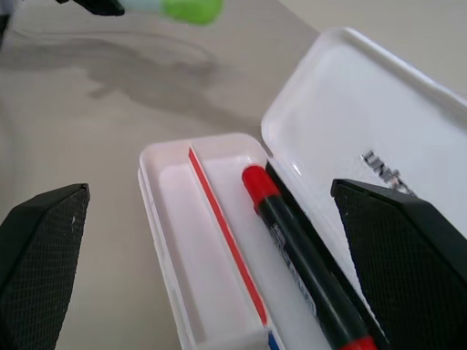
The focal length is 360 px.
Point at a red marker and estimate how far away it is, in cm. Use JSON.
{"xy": [345, 329], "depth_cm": 17.0}
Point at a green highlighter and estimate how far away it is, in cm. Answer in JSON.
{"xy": [199, 7], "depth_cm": 25.5}
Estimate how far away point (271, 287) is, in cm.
20.0
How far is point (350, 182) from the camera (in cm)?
9.5
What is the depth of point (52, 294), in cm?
7.3
